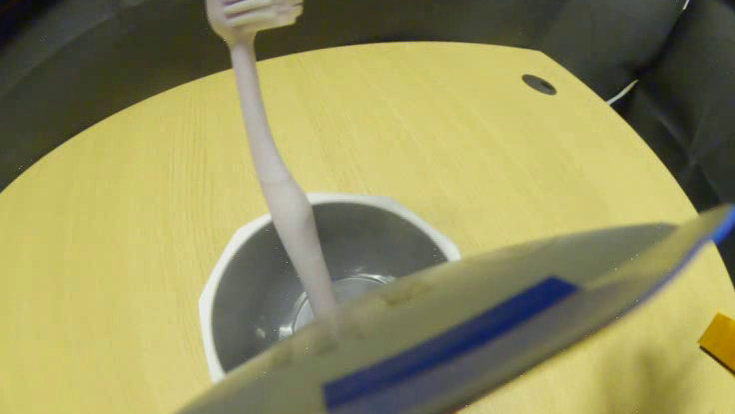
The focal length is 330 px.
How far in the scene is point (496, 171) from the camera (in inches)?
12.89

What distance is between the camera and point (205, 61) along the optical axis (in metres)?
0.467

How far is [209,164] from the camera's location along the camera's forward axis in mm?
338

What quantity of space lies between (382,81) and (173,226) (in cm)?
34.7

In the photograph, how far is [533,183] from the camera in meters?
0.321

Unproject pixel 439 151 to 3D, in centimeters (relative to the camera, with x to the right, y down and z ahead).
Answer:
(7.8, -7.2, 34.3)

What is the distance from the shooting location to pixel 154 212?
30.2cm

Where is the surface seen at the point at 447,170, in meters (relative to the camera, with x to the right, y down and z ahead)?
(0.082, -0.045, 0.325)

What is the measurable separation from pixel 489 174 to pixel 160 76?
1.895 ft

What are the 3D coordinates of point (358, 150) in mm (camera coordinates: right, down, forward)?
(-11, -71, 346)

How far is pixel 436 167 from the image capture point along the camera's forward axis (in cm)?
32.8

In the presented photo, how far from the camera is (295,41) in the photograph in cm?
49.2

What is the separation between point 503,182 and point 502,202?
3.1cm

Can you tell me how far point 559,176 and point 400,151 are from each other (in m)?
0.192

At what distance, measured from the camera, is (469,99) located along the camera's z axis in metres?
0.418

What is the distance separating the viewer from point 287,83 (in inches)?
17.29
